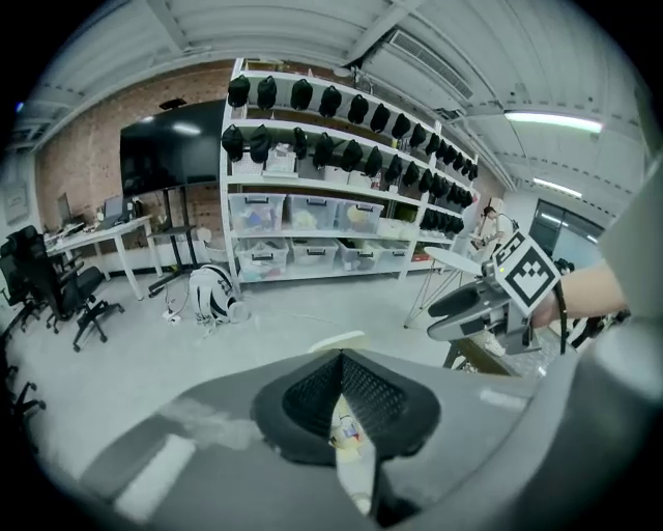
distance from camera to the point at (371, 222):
1.49 m.
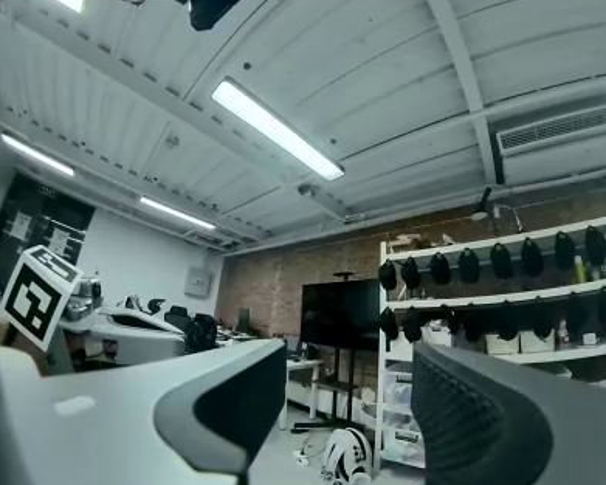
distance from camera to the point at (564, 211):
1.34 m.
